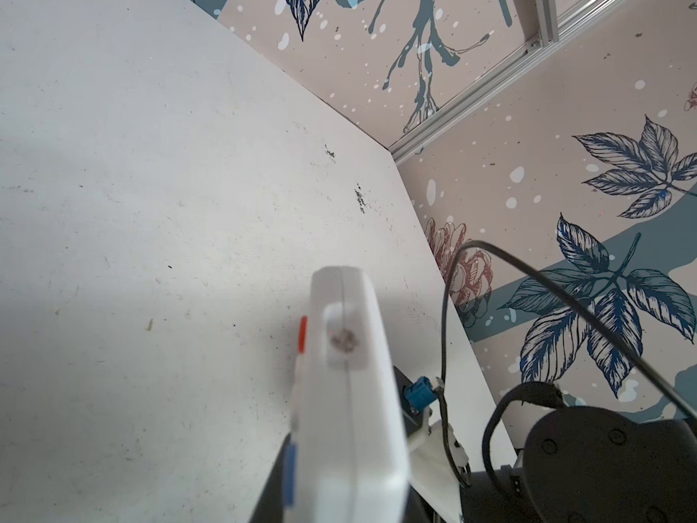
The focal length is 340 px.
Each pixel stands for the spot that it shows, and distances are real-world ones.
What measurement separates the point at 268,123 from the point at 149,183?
234mm

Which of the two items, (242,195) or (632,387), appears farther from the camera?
(632,387)

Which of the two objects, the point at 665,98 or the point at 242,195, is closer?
the point at 242,195

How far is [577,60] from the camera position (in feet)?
2.41

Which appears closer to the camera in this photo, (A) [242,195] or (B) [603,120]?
(A) [242,195]

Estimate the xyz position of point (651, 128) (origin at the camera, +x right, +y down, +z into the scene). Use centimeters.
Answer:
(56.4, -23.2, 65.3)

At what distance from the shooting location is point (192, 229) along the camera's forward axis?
288 millimetres

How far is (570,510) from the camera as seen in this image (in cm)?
15.2

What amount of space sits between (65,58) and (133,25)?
10.5 cm

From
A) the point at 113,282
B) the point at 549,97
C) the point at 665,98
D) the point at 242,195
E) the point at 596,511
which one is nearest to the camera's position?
the point at 596,511

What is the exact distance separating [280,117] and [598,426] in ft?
1.59

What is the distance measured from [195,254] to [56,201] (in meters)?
0.10

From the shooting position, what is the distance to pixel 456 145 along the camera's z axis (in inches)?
34.42

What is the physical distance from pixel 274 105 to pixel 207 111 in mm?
151

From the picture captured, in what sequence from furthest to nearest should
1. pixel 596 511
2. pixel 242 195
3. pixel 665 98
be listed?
pixel 665 98, pixel 242 195, pixel 596 511

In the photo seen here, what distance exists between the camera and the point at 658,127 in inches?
25.49

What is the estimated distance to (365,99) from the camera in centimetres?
76.7

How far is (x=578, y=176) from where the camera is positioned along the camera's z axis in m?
0.71

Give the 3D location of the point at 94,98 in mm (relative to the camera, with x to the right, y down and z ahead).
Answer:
(-204, -122, 262)

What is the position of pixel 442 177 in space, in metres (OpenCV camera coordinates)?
(0.241, -0.203, 0.887)

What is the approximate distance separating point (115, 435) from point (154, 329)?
0.06 m

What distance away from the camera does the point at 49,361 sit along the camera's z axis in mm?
176

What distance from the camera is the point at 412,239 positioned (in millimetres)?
747
